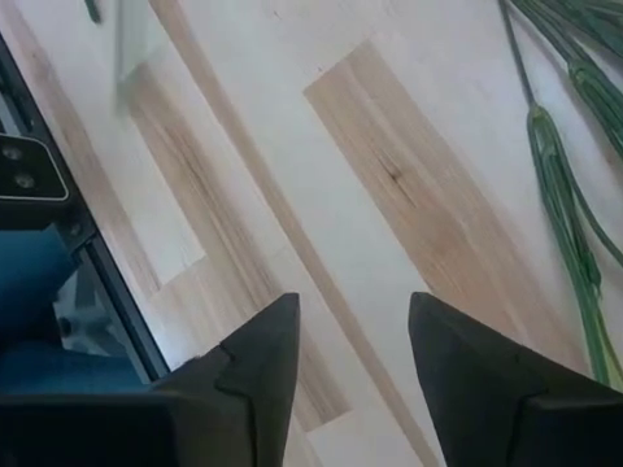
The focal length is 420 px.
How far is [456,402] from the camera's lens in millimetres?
79

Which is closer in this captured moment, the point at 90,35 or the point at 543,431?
the point at 543,431

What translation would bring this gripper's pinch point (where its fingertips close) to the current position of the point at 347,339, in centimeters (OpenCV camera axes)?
(0.5, 2.9, 8.4)

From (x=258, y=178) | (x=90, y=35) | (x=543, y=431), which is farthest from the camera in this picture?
(x=90, y=35)

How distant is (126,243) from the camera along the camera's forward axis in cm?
23.6

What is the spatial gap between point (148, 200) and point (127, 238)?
0.083 ft

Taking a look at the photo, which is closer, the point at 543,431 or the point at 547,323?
the point at 543,431

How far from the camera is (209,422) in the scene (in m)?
0.042

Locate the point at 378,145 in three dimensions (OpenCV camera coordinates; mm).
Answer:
(30, -39, 187)

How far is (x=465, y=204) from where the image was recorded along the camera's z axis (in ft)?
0.573

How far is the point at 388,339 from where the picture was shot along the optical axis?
0.186 m

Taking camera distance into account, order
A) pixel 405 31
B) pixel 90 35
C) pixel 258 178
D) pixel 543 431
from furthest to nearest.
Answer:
pixel 90 35 → pixel 258 178 → pixel 405 31 → pixel 543 431

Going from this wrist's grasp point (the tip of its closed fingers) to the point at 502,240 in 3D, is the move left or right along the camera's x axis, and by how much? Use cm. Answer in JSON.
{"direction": "right", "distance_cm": 6.6}

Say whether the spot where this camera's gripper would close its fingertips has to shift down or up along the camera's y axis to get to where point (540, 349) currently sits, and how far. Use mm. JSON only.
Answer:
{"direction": "down", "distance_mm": 27}

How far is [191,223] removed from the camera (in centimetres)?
22.1

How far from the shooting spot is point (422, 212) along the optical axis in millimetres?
181

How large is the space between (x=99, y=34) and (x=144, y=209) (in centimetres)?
10.7

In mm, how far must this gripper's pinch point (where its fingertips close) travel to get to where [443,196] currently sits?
89

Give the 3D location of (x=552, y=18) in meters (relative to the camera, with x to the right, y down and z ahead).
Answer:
(0.094, -0.084, 0.162)

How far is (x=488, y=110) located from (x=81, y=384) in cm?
47.5

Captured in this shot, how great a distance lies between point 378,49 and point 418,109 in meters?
0.033

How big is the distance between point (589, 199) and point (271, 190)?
0.134 meters

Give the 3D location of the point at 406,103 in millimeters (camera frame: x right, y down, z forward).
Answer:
(41, -57, 182)

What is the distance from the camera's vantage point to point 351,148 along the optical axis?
0.627 ft

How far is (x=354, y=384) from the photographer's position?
7.54 inches

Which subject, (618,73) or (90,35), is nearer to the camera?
(618,73)

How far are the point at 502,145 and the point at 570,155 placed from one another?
0.081 feet
